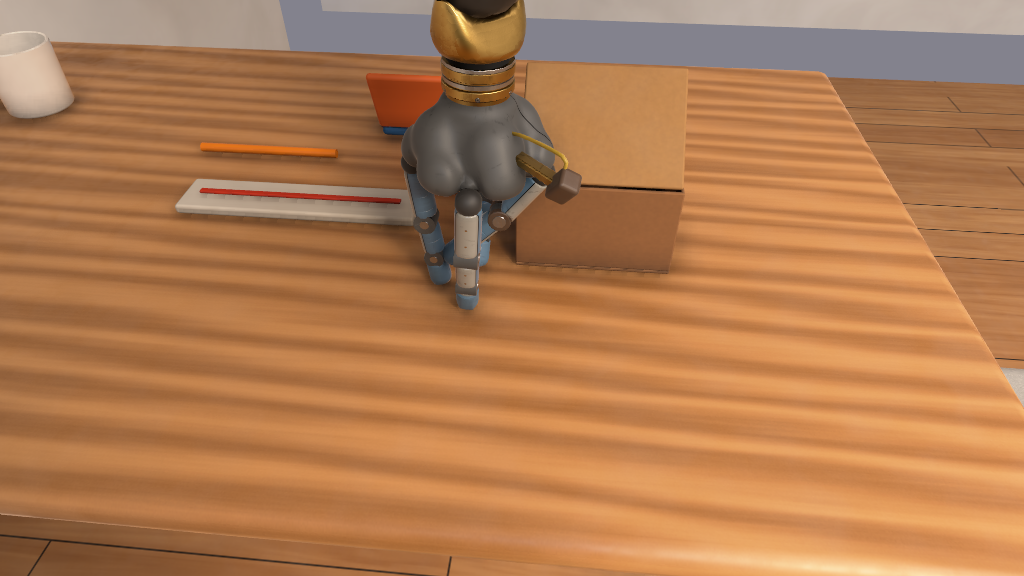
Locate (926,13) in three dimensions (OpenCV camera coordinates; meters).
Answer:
(1.912, -1.266, 3.074)

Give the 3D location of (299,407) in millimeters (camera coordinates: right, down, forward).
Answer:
(-180, 101, 564)

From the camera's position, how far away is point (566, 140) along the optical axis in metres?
0.637

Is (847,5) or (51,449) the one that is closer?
(51,449)

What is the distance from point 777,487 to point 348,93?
803 millimetres

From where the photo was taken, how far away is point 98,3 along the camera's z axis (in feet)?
5.354

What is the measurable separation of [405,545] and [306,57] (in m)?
0.879

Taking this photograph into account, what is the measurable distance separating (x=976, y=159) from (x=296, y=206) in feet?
7.876

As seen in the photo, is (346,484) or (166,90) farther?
(166,90)

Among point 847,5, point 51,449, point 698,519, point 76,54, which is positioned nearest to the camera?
point 698,519

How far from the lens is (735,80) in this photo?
3.402ft

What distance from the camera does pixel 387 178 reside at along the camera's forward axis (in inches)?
32.63

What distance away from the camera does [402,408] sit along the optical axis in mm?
563

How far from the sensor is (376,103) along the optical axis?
0.849 metres

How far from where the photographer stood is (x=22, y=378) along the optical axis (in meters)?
0.588

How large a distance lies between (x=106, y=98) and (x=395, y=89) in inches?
19.30

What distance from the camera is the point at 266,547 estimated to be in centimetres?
124.5

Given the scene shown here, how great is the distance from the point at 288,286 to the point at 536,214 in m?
0.262

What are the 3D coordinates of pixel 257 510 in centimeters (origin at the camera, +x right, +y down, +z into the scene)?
(-18.9, 16.5, 49.5)

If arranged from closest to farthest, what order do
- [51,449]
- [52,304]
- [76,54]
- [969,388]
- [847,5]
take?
[51,449] < [969,388] < [52,304] < [76,54] < [847,5]

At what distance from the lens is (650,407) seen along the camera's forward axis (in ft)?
1.849

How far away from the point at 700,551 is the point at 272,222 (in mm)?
563

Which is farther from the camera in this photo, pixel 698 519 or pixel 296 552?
pixel 296 552
